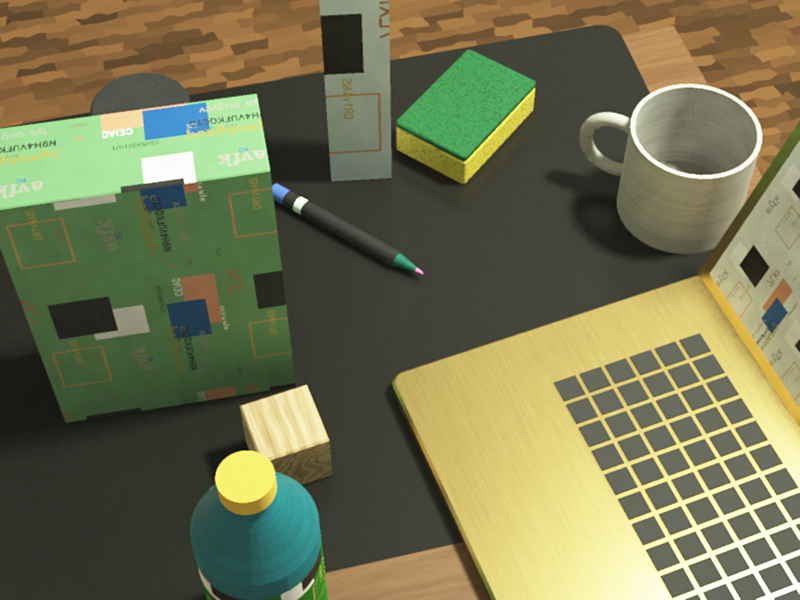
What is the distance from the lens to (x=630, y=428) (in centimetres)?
90.8

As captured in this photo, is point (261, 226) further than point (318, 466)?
No

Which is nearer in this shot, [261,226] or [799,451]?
[261,226]

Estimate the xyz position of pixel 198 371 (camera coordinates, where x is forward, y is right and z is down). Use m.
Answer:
(0.909, -0.132, 0.047)

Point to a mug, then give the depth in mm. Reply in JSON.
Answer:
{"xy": [684, 145], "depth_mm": 1048}

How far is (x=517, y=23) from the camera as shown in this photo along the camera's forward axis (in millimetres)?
2314

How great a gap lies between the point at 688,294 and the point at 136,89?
41.7 cm

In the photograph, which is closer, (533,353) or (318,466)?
(318,466)

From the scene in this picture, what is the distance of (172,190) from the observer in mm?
768

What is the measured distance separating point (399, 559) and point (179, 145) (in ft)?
0.957

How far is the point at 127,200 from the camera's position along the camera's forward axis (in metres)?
0.767

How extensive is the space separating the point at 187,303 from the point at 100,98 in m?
0.211

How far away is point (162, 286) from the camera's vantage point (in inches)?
32.77

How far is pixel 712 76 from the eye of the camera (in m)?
2.235

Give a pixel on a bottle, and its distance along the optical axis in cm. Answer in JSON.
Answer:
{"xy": [257, 535], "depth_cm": 71.2}

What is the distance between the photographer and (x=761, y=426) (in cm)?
90.9

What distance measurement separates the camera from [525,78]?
1078 millimetres

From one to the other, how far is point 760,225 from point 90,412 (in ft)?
1.525

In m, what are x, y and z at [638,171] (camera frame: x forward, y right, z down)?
(0.976, 0.168, -0.091)
